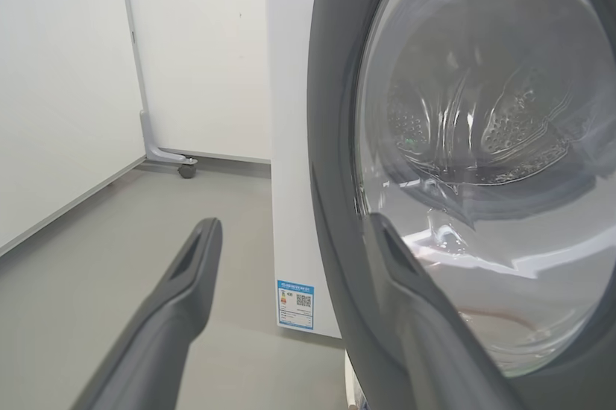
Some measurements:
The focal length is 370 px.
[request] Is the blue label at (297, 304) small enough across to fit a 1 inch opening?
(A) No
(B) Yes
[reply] A
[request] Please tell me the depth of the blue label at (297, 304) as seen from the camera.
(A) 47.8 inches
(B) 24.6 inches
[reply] B
